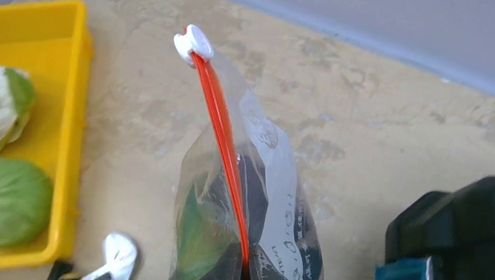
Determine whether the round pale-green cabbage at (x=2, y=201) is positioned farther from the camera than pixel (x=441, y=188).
No.
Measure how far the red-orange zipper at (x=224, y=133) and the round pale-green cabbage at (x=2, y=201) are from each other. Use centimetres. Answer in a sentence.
distance from the red-orange zipper at (x=224, y=133) to the round pale-green cabbage at (x=2, y=201) is roughly 33.3 cm
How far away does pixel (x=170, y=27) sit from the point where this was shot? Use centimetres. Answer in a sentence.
Relative to the camera, pixel (x=170, y=27) sits at a depth of 57.0 cm.
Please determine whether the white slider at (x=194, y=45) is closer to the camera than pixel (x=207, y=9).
Yes.
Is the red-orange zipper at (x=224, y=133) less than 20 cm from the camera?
Yes.
